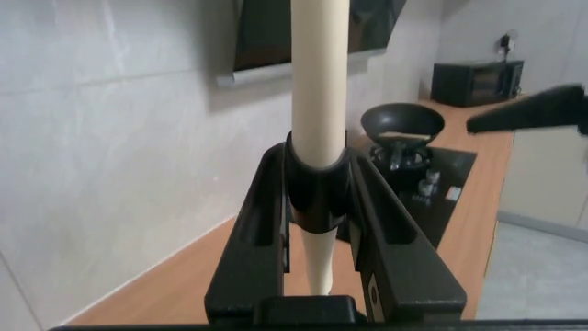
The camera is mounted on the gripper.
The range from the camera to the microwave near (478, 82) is 1.60 m.
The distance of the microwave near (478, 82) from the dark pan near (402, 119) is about 0.81 m.
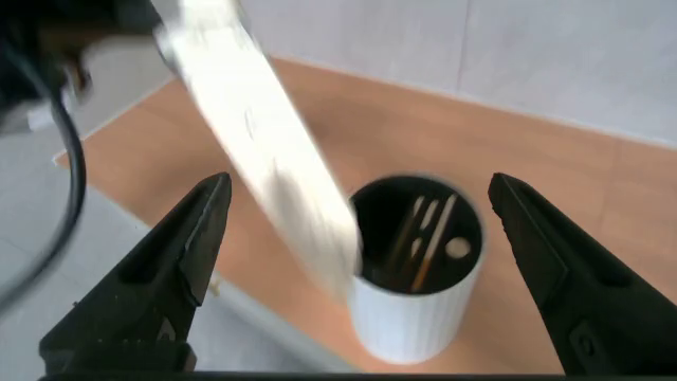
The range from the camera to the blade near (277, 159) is 0.18 m.
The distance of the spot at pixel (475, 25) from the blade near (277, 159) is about 0.59 m.
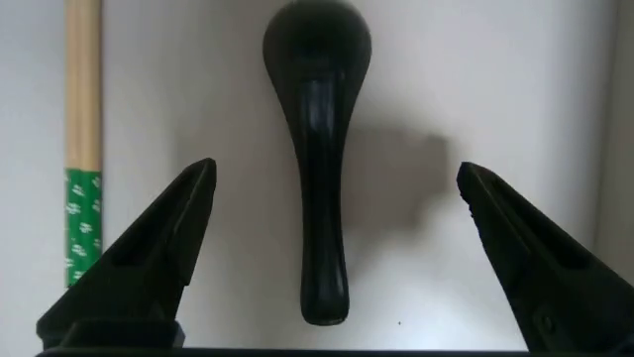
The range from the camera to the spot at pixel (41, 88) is 0.14 m.
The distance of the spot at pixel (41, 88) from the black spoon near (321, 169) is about 0.13 m.
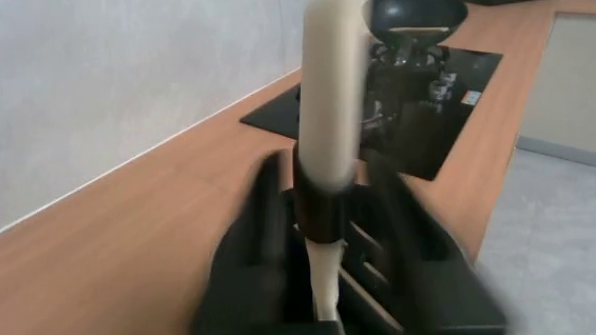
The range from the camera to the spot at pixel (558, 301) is 1.20 m.
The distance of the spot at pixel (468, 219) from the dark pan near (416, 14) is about 0.75 m.
